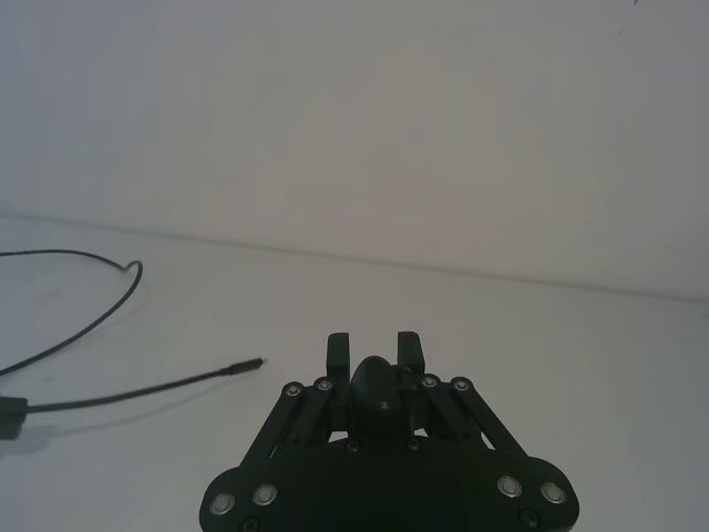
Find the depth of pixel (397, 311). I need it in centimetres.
51.8 centimetres
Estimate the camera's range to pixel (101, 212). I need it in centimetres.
70.8 centimetres
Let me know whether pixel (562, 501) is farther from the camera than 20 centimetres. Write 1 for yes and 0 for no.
0
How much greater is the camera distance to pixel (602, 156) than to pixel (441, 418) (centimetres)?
38.1 centimetres
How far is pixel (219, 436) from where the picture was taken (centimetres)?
36.0 centimetres
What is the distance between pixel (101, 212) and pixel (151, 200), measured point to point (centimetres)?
10.3 centimetres
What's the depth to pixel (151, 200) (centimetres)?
67.7 centimetres
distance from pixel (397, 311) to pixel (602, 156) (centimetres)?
30.6 centimetres
